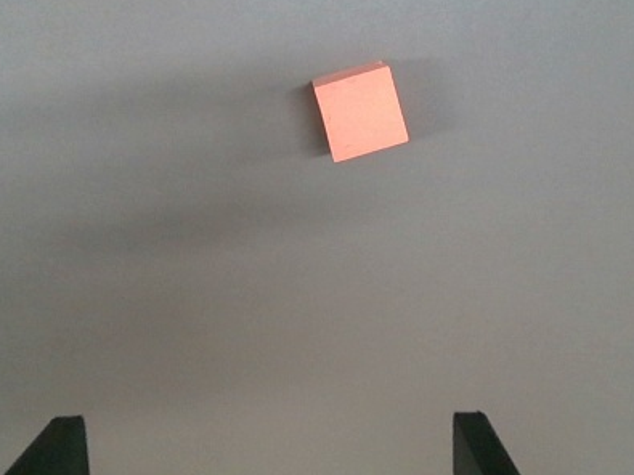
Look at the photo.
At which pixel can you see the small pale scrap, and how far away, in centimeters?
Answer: The camera can't see the small pale scrap from here.
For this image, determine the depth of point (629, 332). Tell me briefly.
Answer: The camera sees point (629, 332) at a depth of 59.6 cm.
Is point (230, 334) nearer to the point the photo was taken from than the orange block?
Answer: no
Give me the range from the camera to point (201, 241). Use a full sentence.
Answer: The distance between the camera and point (201, 241) comes out to 55.7 cm.
